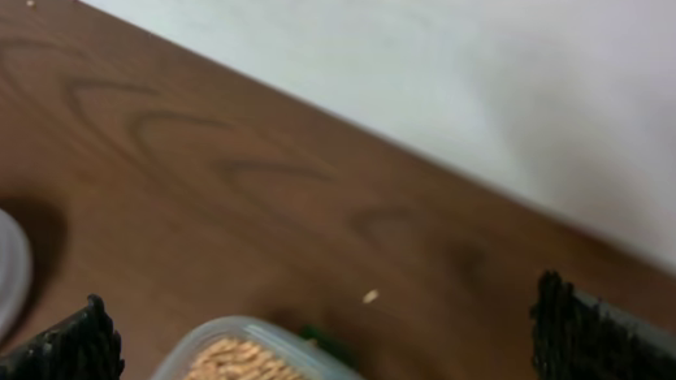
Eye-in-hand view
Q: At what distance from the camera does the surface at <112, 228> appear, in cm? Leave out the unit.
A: 35.2
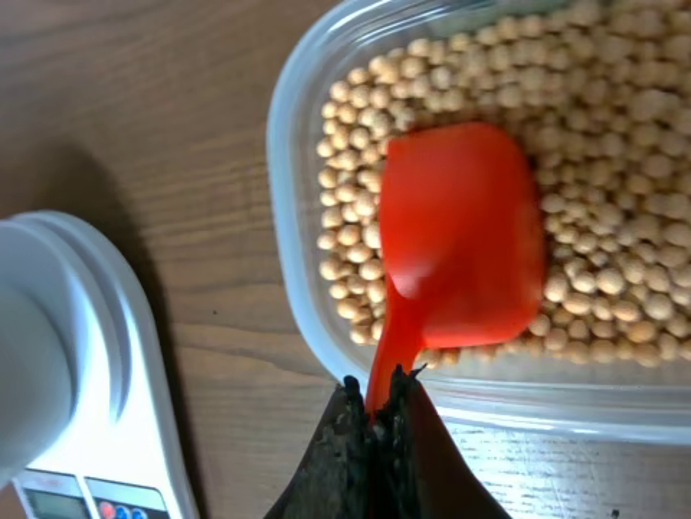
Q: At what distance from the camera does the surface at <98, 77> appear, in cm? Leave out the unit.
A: 26.3
